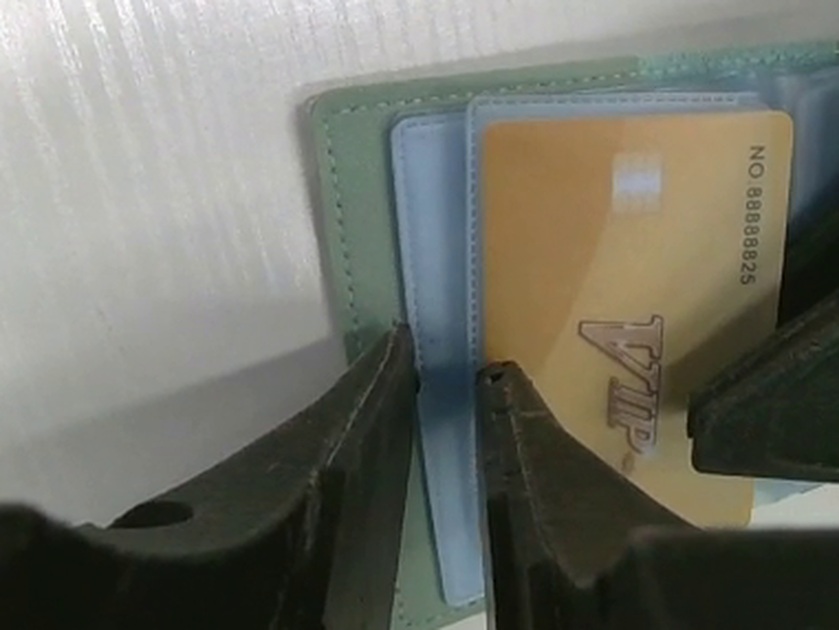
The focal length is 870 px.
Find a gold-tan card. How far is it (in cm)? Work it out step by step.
Position in the image: (633, 230)
Edges: (483, 318), (774, 318)
Apparent span = 774 - 483 = 291 px
Real span: about 5.4 cm
Depth = focal length * real span / apparent span = 870 * 5.4 / 291 = 16.1 cm
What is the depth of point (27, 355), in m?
0.130
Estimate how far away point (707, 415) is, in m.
0.137
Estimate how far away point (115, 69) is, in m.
0.128
